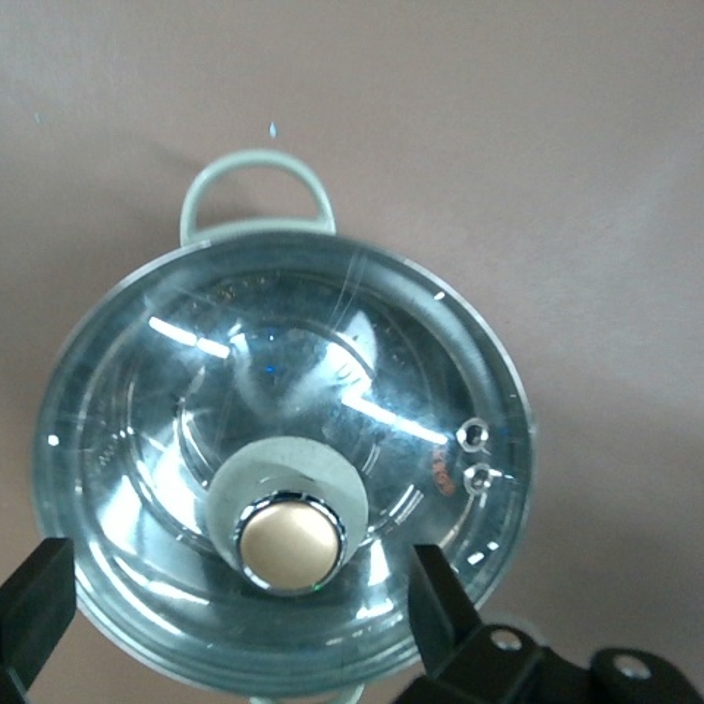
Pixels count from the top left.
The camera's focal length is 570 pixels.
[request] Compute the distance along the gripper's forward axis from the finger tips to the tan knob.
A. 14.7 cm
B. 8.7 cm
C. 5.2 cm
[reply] C
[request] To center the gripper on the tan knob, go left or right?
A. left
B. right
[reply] B
